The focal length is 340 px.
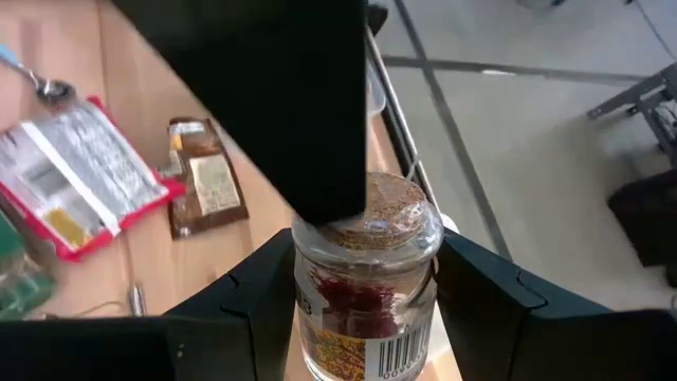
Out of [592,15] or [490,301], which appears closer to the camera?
[490,301]

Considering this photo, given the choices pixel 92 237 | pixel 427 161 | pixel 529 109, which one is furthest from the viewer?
pixel 529 109

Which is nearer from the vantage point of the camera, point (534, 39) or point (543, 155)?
point (543, 155)

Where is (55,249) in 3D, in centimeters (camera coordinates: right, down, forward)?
(-23.2, 5.0, 28.1)

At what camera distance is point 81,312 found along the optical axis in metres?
0.295

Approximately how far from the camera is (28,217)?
280mm

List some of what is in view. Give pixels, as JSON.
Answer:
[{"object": "small glass spice jar", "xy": [366, 264]}]

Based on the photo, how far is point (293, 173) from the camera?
62mm

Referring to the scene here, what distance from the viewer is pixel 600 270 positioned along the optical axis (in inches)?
77.80

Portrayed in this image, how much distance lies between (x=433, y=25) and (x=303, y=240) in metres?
2.448

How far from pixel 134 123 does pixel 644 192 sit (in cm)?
283.7

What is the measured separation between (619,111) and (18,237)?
3673mm

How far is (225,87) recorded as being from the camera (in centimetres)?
5.1

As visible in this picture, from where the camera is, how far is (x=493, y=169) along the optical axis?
6.297 ft

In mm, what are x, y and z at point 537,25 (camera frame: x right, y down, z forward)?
(1641, -1322, 2776)

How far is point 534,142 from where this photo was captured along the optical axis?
2.177 m

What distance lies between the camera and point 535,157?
2.125 meters

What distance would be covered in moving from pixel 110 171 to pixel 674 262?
9.675 ft
